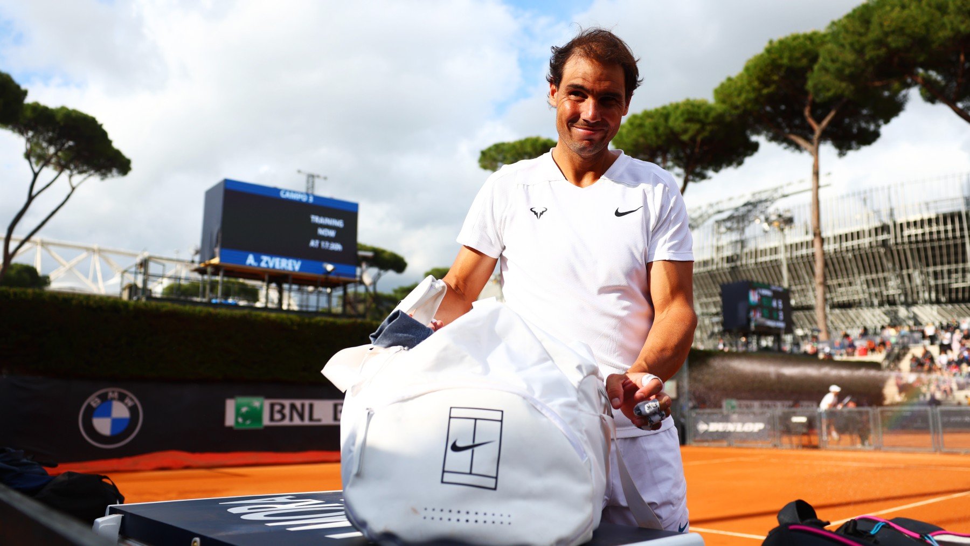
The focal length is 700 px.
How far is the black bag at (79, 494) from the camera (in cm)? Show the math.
Opposite edges: (34, 497), (124, 501)
True size ≈ 30.9 cm
Apparent size = √((124 − 34)² + (501 − 497)²) = 90 px
Depth = focal length × true size / apparent size = 700 × 30.9 / 90 = 240.3 cm
